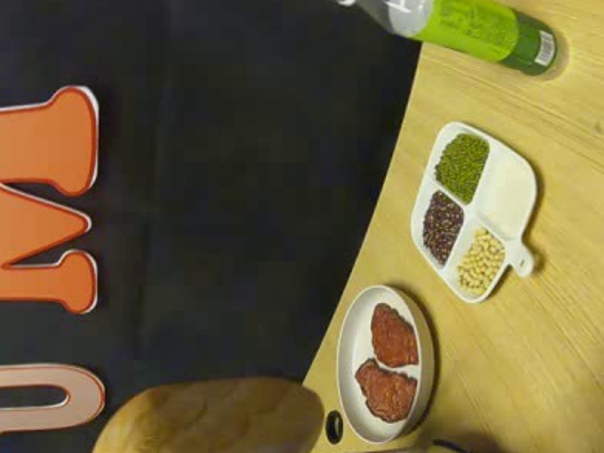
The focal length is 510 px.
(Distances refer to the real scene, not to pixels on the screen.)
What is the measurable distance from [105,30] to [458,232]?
437 mm

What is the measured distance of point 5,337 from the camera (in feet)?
2.079

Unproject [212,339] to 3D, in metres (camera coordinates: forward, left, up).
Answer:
(0.760, 0.140, -0.204)

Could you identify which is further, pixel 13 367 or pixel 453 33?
pixel 13 367

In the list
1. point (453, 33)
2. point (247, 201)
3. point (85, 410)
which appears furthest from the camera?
point (85, 410)

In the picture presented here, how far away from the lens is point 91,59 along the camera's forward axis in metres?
0.485

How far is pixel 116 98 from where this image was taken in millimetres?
520

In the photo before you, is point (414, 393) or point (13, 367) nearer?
point (414, 393)

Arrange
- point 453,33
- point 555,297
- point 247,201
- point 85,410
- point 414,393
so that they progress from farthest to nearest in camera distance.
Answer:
point 85,410 → point 247,201 → point 414,393 → point 555,297 → point 453,33

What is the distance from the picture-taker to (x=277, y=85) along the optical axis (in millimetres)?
570

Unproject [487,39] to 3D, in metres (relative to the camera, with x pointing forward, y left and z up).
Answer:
(0.335, -0.152, 0.162)

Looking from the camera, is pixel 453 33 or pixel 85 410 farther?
pixel 85 410

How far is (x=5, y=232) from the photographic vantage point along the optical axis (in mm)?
551

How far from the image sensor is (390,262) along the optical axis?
654 mm

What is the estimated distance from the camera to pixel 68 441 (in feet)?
2.623

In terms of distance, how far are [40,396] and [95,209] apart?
1.403 feet

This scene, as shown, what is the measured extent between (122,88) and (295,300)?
0.439 m

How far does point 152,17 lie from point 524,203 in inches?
16.58

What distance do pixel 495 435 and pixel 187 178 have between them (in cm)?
47.8

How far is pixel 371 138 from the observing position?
0.643m

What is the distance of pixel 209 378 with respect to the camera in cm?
80.9

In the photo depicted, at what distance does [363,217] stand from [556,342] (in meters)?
0.381

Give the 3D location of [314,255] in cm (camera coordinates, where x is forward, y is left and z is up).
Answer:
(72.5, -1.9, -4.8)
